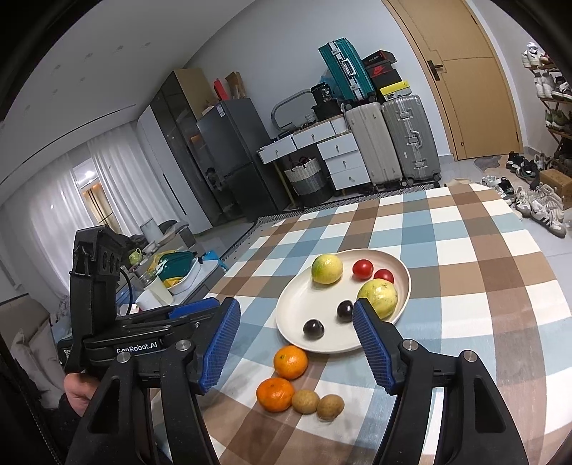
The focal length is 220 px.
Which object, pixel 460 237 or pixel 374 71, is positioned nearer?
pixel 460 237

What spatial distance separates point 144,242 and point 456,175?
285.8 centimetres

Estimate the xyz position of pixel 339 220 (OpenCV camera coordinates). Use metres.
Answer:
(0.110, -0.070, 0.559)

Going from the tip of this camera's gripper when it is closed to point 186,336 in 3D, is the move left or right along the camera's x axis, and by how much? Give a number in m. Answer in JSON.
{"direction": "left", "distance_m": 0.088}

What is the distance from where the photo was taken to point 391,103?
4.321 ft

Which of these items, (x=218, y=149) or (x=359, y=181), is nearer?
(x=359, y=181)

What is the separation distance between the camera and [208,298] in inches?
9.51

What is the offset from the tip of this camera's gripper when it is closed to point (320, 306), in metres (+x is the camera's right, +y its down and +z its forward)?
(0.035, 0.050, 0.192)

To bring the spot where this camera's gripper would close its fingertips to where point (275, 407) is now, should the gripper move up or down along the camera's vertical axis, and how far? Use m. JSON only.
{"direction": "down", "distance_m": 0.127}

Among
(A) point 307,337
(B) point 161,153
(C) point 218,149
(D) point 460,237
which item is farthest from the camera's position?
(B) point 161,153

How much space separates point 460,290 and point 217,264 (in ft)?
2.975

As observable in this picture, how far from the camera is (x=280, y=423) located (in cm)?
18.3

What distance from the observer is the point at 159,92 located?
6.751 feet

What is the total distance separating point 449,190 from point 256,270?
527 millimetres

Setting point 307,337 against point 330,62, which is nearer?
point 307,337

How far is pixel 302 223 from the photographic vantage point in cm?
65.1

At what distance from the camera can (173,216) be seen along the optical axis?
339.8 cm

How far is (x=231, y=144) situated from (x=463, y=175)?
7.508 ft

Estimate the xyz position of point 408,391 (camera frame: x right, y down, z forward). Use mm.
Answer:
(36, 47, 53)

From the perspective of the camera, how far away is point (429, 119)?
158.6cm

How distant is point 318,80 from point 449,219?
7.259ft

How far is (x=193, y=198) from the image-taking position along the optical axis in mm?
3071

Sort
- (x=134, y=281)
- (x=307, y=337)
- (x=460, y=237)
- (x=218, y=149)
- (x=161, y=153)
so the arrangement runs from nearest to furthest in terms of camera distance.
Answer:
(x=307, y=337), (x=460, y=237), (x=134, y=281), (x=218, y=149), (x=161, y=153)

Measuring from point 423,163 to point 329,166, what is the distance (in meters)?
0.848

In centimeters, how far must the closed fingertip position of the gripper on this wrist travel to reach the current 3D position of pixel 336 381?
14.3

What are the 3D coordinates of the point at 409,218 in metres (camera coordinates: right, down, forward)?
(0.241, -0.064, 0.425)

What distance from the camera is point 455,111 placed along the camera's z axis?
54.68 inches
